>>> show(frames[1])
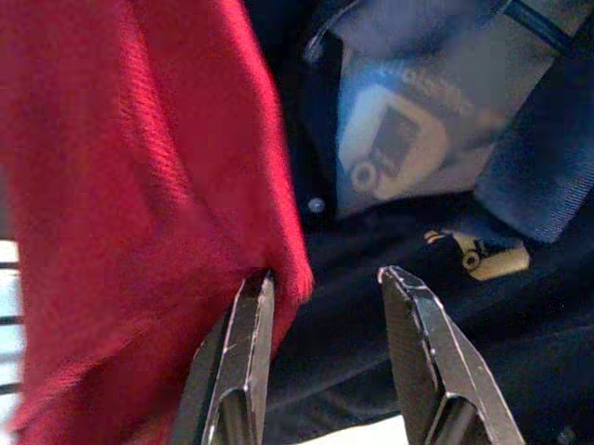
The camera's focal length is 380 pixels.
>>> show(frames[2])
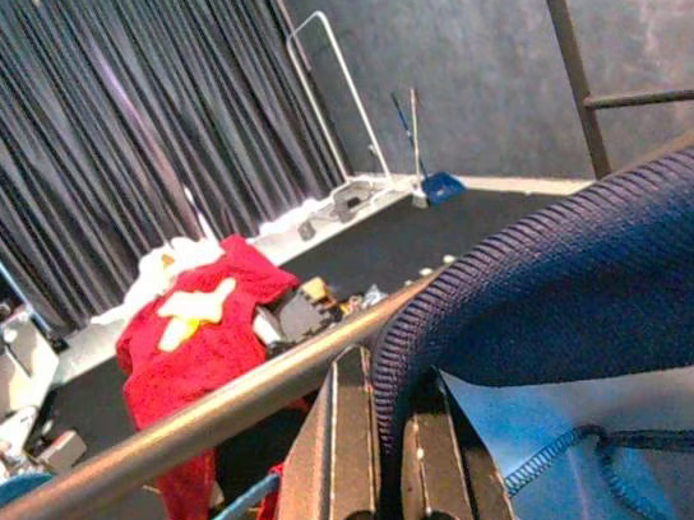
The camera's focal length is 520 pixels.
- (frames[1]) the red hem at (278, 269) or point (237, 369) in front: point (237, 369)
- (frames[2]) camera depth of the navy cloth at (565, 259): 6.8 centimetres
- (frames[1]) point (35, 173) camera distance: 10.2 centimetres
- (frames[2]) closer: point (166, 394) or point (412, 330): point (412, 330)
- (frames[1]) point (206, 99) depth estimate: 9.0 centimetres
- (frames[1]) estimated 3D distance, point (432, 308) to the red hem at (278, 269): 3.9 centimetres
